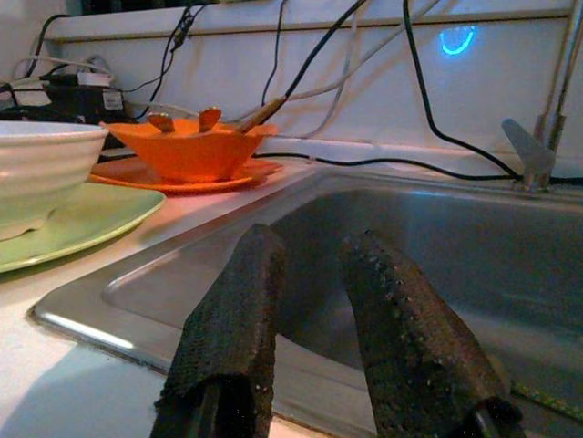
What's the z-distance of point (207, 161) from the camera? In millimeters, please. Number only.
379

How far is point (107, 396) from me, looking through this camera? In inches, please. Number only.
4.7

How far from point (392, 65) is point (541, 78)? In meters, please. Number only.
0.178

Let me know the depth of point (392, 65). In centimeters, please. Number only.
49.0

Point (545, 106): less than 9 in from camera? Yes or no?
no

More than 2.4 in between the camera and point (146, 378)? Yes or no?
yes

